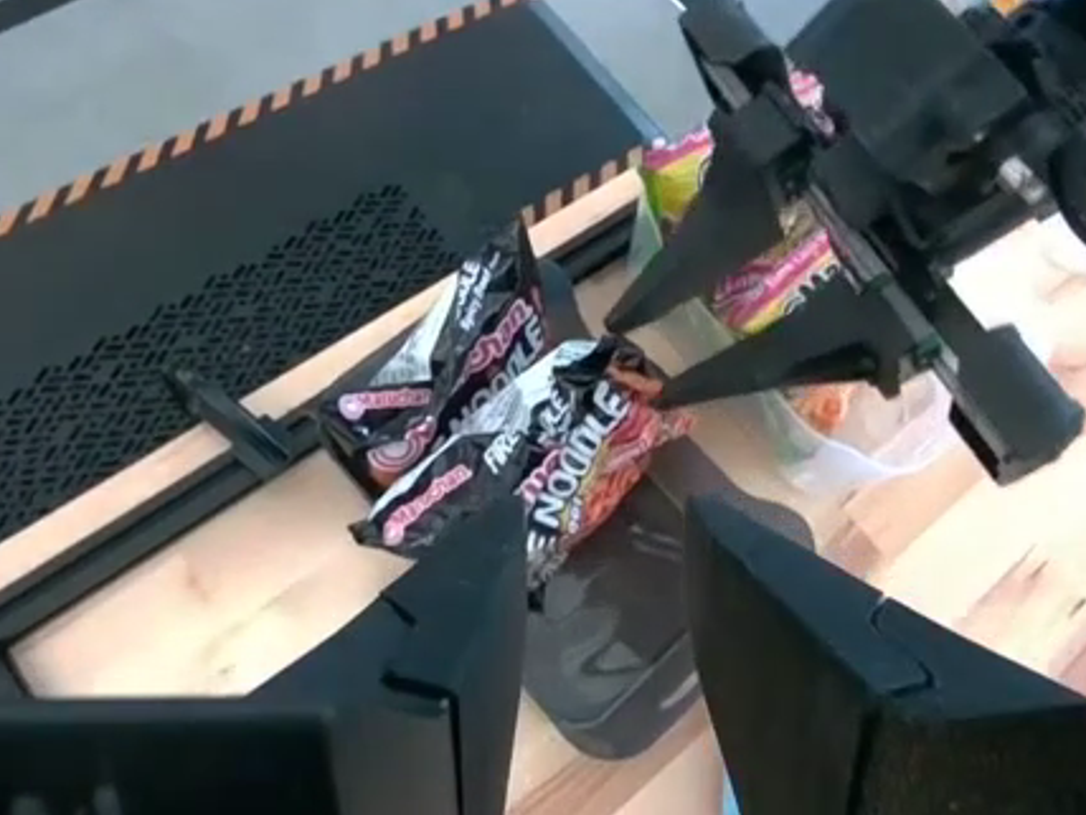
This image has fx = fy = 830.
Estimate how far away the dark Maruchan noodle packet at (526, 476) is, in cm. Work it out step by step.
Real size ≈ 6.9 cm
Edges: (472, 415), (581, 538)
Size in the image = √((581 − 472)² + (538 − 415)²) = 164 px
Distance from the camera = focal length × real size / size in the image = 830 × 6.9 / 164 = 34.9 cm
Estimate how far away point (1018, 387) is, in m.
0.218
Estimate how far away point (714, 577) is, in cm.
9.0
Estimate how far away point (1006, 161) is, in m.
0.211
